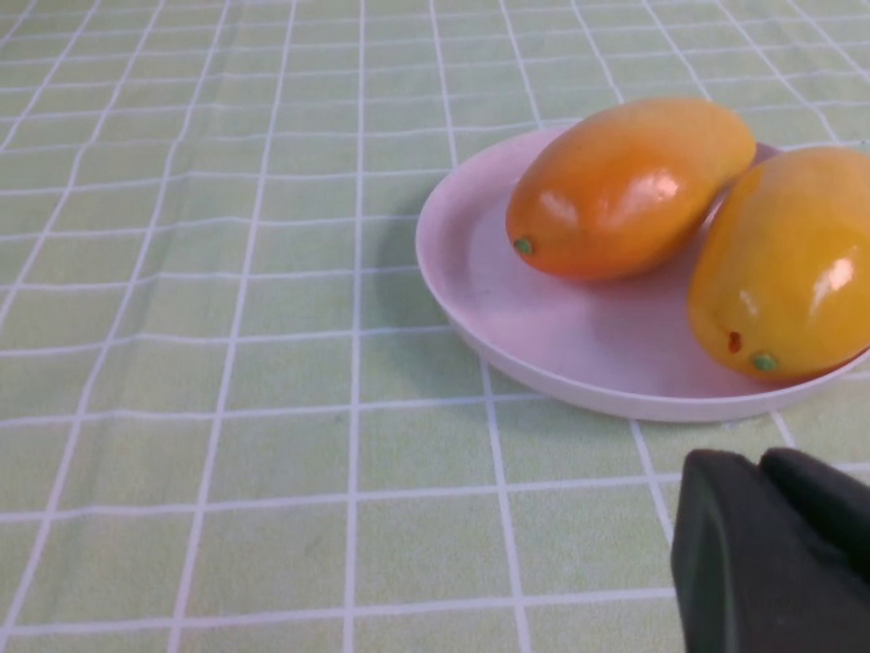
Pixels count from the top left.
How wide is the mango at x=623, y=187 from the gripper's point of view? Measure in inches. 2.5 inches
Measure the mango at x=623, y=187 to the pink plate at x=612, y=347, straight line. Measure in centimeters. 5.9 centimeters
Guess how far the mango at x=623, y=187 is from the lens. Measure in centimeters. 29.5 centimeters
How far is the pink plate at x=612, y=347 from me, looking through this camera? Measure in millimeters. 306 millimeters
